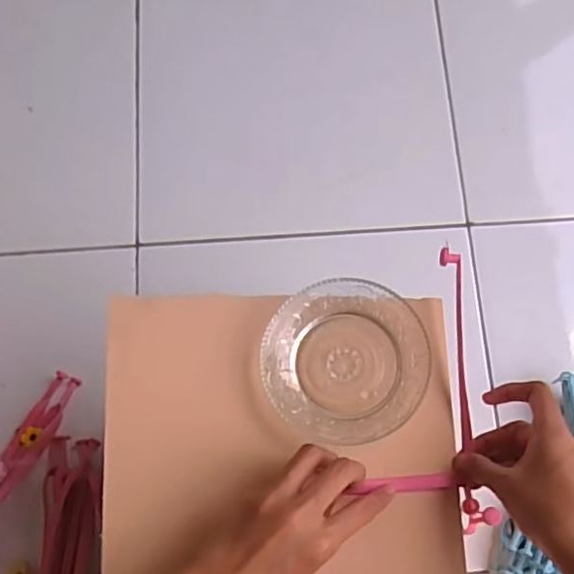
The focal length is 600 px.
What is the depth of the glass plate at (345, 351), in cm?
42.2
